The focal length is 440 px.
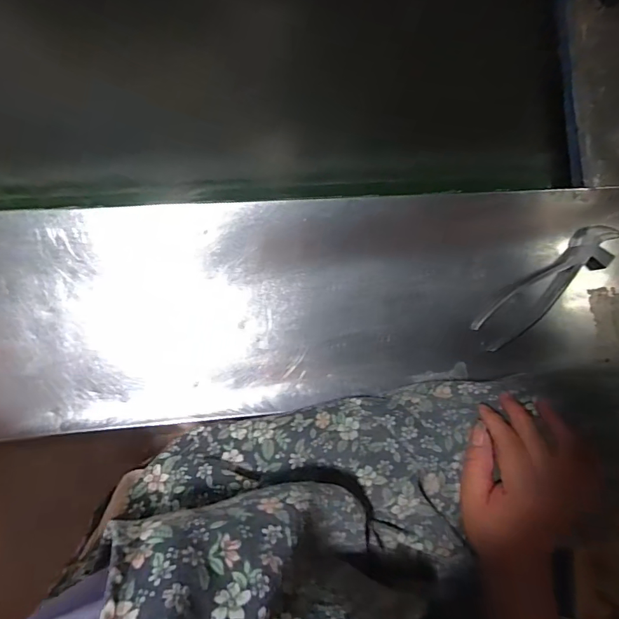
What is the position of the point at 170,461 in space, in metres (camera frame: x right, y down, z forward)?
(-0.127, 0.139, 0.410)

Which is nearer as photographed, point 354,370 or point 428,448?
point 428,448

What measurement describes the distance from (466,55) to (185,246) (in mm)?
520

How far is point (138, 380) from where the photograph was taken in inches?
18.25

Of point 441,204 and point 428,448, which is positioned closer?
point 428,448

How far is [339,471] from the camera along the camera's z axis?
39.2 cm

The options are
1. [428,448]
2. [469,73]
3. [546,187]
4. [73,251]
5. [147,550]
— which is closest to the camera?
[147,550]

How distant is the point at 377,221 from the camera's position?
1.532 ft

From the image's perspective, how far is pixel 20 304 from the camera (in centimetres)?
44.1

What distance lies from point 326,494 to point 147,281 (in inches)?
11.04

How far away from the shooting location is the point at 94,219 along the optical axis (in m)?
0.44

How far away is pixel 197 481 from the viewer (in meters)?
0.39

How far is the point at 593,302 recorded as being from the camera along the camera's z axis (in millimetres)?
488

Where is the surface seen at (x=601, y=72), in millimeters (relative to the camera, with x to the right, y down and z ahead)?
(336, -272, 495)

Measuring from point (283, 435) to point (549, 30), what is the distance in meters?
0.59

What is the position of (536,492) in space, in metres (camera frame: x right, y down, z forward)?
(0.180, 0.145, 0.349)

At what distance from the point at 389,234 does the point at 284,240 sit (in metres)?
0.11

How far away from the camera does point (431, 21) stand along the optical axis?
2.251 feet

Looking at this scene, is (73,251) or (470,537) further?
(73,251)

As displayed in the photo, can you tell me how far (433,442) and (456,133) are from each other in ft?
1.62

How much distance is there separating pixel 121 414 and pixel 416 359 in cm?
31.3

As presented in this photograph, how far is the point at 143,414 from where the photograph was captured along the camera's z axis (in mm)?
461

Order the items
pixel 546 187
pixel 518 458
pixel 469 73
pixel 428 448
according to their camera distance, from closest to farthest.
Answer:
1. pixel 518 458
2. pixel 428 448
3. pixel 546 187
4. pixel 469 73
